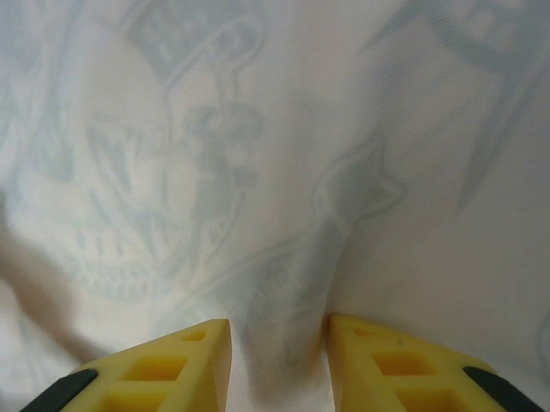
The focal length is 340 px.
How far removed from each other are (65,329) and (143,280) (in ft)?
0.181

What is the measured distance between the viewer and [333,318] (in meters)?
0.089

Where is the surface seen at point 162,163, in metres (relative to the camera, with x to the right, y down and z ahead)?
(-0.034, -0.013, 0.101)

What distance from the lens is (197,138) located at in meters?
0.095

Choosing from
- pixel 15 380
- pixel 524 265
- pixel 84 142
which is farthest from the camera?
pixel 15 380

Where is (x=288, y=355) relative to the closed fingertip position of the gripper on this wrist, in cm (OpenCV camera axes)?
(0.2, 0.8, 0.4)

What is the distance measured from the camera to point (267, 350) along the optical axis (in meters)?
0.099

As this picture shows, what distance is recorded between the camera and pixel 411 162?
77 mm

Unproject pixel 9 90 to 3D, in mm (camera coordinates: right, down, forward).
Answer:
(-93, -40, 116)

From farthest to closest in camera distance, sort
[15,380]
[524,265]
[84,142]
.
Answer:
[15,380] → [84,142] → [524,265]

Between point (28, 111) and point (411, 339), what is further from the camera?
point (28, 111)

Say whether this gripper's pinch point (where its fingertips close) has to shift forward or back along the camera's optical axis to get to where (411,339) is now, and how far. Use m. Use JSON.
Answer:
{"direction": "back", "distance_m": 0.018}

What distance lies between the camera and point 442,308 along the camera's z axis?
83 millimetres

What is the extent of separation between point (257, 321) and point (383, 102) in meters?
0.068

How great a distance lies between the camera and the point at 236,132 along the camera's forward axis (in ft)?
0.296

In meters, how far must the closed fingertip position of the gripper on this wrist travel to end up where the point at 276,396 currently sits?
0.025

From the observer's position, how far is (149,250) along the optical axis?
0.367ft

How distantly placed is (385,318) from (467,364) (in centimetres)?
2.6

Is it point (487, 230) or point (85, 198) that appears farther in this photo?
point (85, 198)

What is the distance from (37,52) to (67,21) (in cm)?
1.7

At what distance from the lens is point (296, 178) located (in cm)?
8.8

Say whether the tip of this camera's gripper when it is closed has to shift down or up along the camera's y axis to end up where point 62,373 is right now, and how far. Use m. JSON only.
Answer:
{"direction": "down", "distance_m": 0.040}

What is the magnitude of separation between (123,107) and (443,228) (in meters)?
0.095

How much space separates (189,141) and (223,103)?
15 millimetres

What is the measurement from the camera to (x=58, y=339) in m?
0.144

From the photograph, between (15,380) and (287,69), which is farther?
(15,380)

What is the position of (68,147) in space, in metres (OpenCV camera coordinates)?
(-0.070, -0.020, 0.113)
